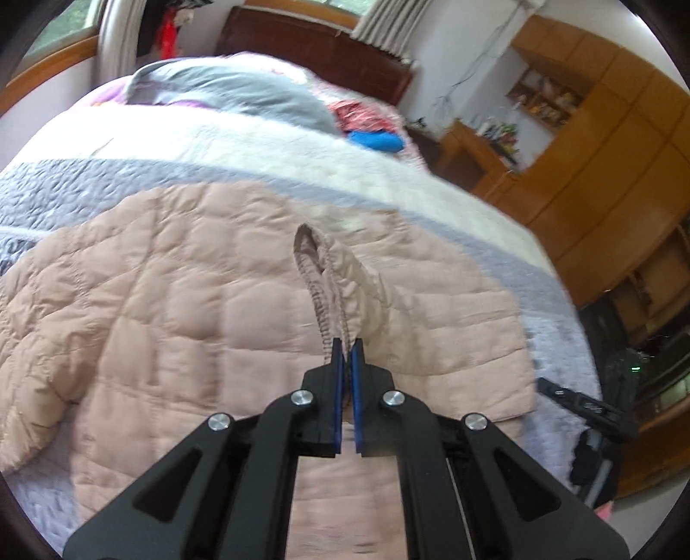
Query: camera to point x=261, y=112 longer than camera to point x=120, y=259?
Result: Yes
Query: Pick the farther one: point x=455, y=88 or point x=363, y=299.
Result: Point x=455, y=88
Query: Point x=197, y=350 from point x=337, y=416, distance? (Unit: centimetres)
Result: About 15.1 cm
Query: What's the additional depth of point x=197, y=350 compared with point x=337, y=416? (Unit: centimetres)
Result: About 10.2 cm
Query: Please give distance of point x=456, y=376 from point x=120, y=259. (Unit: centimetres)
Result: About 35.8 cm
